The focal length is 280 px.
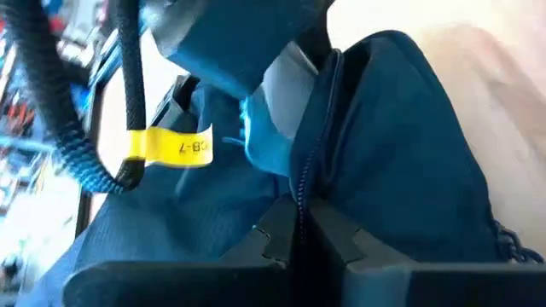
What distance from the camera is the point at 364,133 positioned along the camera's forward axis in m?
0.114

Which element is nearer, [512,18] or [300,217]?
[300,217]

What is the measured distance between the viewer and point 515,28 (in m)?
0.149

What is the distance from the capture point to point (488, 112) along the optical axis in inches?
5.86

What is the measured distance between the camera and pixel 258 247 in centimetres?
6.2

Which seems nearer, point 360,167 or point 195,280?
point 195,280

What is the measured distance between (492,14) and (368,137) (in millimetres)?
122

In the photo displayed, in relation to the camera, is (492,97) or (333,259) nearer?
(333,259)

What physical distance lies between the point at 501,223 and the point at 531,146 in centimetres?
4.1

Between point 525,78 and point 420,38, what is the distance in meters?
0.065

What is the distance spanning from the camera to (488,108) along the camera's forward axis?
0.149 meters

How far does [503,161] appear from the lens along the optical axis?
140mm

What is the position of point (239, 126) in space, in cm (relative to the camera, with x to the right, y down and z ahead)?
(-2.0, -1.6, 15.3)

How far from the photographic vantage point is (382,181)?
0.111m

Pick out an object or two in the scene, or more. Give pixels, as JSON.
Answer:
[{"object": "yellow tag", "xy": [175, 147]}]

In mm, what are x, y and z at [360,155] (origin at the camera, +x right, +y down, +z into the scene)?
(35, 0, 112)

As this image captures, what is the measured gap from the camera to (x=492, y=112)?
14.8cm

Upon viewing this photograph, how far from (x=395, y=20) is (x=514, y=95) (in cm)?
9.4
